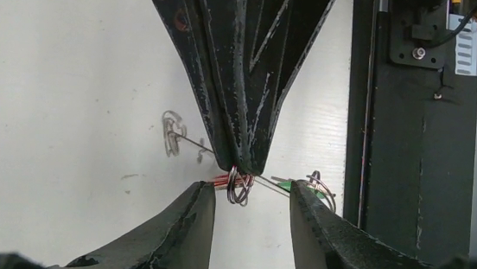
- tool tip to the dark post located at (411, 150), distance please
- 33.9 cm, roughly.
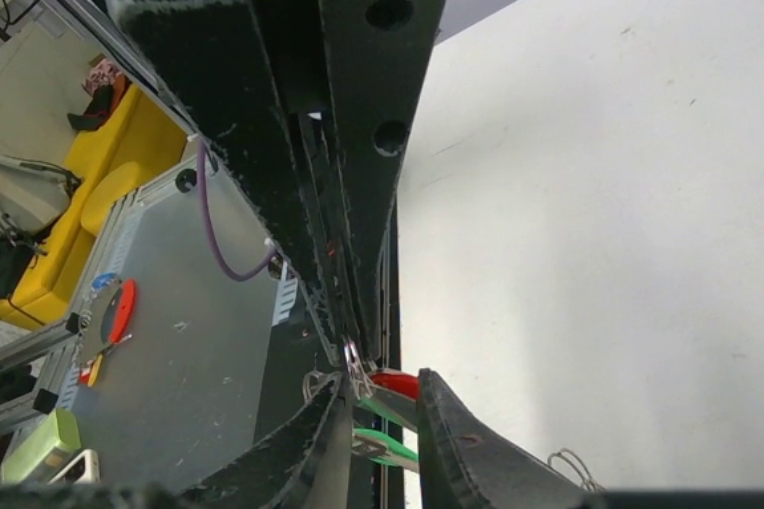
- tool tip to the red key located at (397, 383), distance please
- 2.7 cm, roughly.
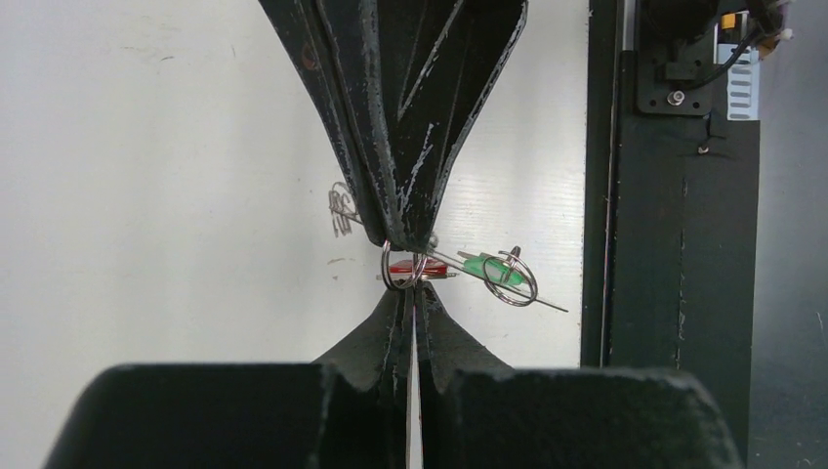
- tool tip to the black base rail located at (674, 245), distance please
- 34.3 cm, roughly.
